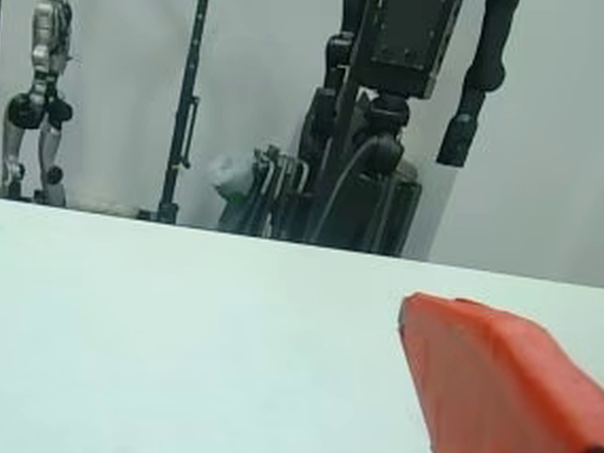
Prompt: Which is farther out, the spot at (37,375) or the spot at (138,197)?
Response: Farther: the spot at (138,197)

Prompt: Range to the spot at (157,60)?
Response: The spot at (157,60) sits about 9.9 ft away.

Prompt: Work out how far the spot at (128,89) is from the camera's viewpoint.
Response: I'd estimate 9.9 ft.

